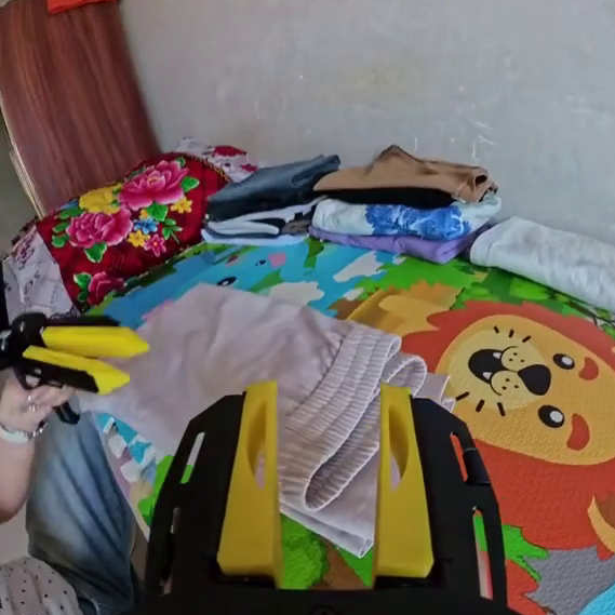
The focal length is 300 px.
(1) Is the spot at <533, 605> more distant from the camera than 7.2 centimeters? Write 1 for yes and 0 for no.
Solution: 1
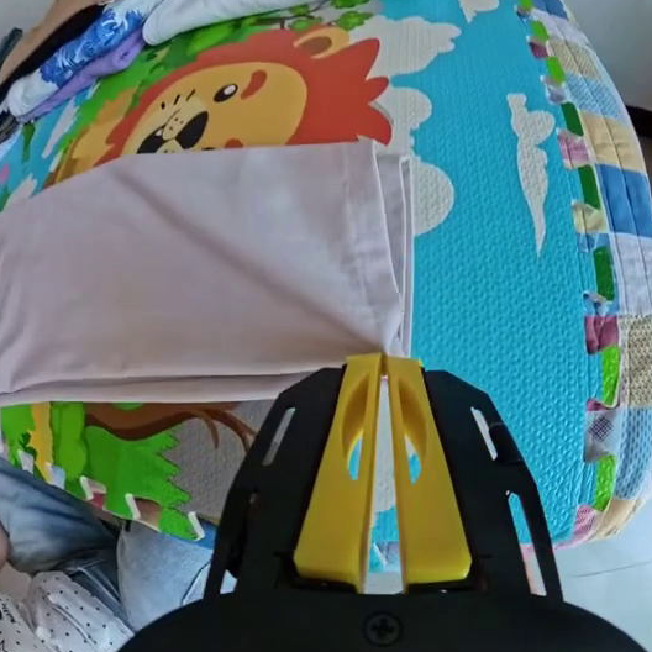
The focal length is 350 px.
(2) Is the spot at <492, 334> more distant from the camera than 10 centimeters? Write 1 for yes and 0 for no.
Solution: 1
